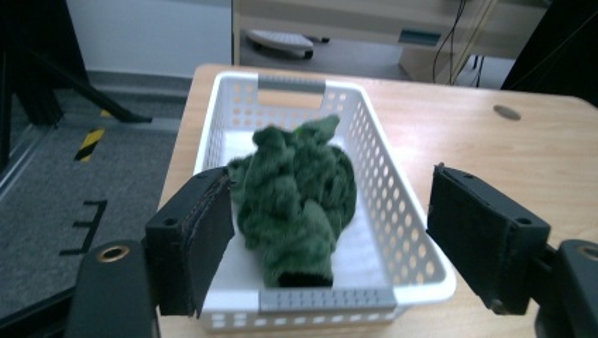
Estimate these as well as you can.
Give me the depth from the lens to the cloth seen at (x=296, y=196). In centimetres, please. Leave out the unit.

22.6

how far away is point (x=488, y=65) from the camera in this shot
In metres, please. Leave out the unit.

1.790

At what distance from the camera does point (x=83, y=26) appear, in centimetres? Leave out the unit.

124.3

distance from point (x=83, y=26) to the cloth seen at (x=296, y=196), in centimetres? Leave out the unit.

147.7

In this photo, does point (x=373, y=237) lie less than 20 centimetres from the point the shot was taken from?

Nope.

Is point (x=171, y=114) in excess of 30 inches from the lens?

Yep.

